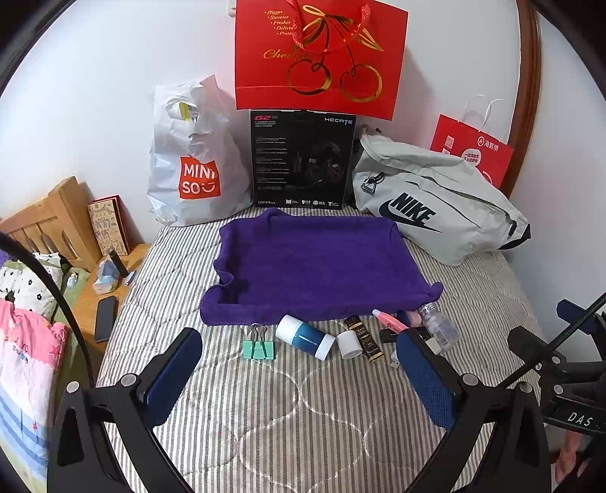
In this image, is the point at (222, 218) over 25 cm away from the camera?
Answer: yes
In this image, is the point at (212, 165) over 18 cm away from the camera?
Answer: yes
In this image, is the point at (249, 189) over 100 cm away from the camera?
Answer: no
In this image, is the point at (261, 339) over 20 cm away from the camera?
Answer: yes
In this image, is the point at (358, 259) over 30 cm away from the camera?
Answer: yes
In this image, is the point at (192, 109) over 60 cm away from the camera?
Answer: no
